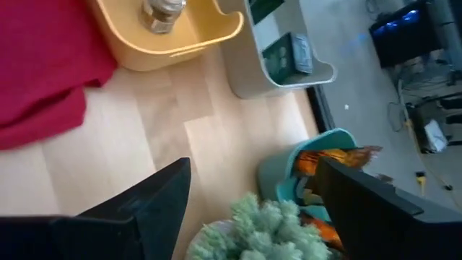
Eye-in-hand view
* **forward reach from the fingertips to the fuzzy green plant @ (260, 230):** 6.8 centimeters
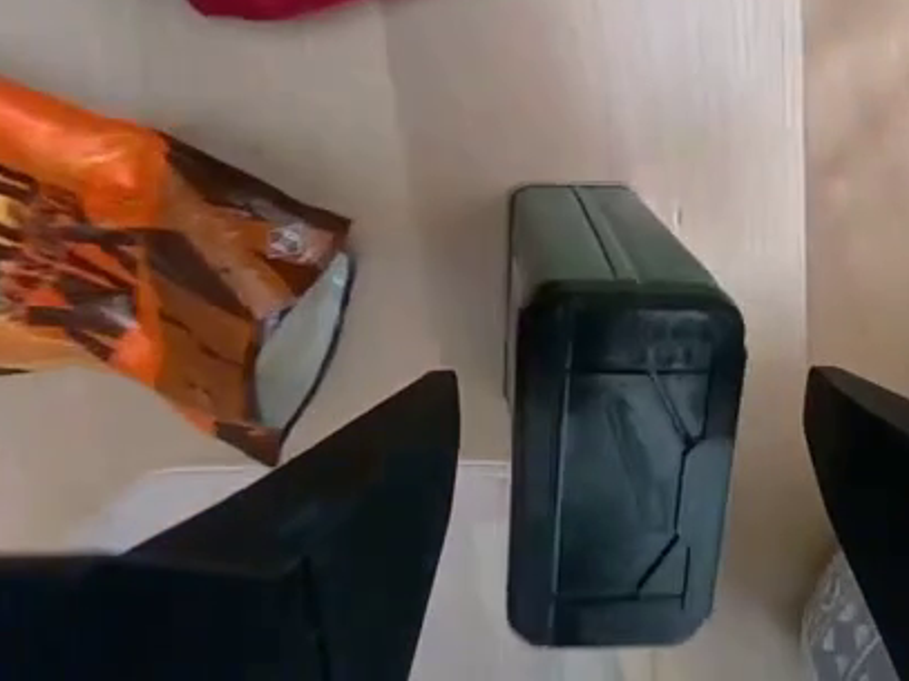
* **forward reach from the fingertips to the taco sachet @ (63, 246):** 4.6 centimeters
